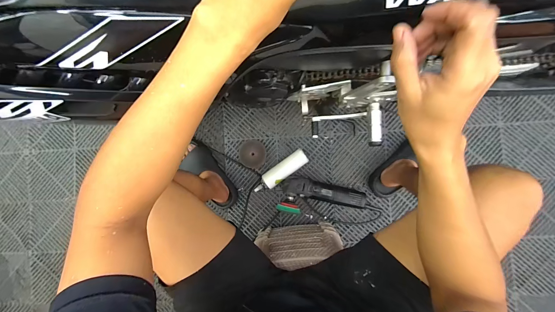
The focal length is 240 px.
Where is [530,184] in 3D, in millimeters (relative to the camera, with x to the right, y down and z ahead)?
(362, 41, 350)

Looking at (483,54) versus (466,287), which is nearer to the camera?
(483,54)

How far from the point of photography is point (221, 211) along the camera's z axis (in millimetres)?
928

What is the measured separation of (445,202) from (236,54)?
0.266 metres

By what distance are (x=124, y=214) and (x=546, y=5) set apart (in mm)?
421

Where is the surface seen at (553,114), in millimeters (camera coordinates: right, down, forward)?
(935, -142, 828)

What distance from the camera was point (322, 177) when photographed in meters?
0.899

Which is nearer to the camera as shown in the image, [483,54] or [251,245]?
[483,54]

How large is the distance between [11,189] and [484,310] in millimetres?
1516

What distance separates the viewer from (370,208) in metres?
0.876

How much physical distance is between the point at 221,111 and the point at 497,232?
32.97 inches

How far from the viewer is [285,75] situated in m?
0.511

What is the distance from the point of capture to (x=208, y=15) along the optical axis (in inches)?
7.65

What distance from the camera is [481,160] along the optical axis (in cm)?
84.7

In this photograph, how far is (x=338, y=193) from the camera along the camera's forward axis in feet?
2.697

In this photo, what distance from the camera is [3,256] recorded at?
1.025 m

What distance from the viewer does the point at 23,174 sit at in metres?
0.987

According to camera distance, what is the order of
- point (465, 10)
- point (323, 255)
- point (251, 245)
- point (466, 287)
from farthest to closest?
point (323, 255), point (251, 245), point (466, 287), point (465, 10)

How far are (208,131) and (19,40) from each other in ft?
2.178

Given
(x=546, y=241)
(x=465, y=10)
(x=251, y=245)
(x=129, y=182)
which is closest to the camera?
(x=465, y=10)

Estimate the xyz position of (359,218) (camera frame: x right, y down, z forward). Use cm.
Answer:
(29.3, 22.6, 87.6)

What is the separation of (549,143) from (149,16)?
1.204m

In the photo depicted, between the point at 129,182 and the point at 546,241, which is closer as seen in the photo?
the point at 129,182
